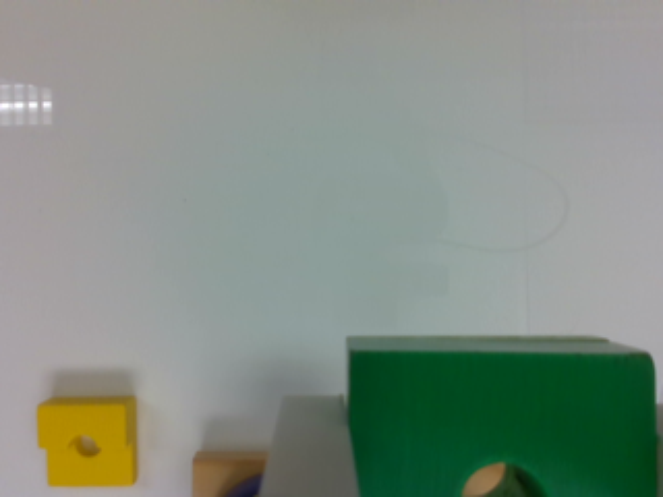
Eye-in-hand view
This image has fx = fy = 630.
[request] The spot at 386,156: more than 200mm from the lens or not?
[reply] Yep
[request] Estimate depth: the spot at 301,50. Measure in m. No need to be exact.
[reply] The depth is 0.36m.
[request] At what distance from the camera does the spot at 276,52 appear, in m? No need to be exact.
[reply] About 0.36m.
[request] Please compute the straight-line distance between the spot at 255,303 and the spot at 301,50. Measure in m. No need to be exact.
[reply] Best guess: 0.15m.
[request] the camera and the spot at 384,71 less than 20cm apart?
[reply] Nope
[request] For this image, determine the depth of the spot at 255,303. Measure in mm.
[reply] 368mm from the camera.
